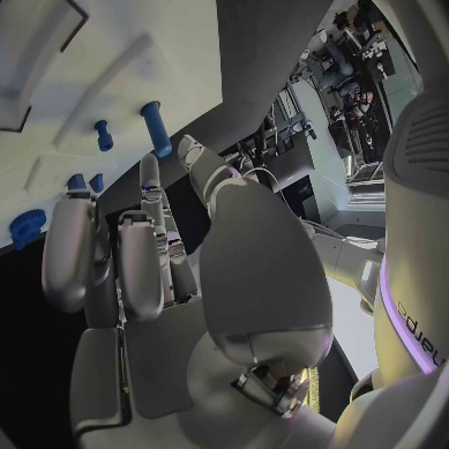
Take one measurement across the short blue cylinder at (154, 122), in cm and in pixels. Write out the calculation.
True size ≈ 4.5 cm
Edge pixels: (149, 104), (164, 156)
Size in the image = √((164 − 149)² + (156 − 104)²) = 54 px
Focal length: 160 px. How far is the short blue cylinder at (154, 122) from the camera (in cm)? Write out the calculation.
Distance from the camera = focal length × true size ÷ size in the image = 160 × 4.5 ÷ 54 = 13.3 cm
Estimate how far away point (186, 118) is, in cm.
21.4
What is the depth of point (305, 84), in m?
2.179
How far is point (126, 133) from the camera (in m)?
0.153
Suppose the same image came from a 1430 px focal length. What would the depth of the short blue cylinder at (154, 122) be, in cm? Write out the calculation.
Distance from the camera = focal length × true size ÷ size in the image = 1430 × 4.5 ÷ 54 = 119.2 cm
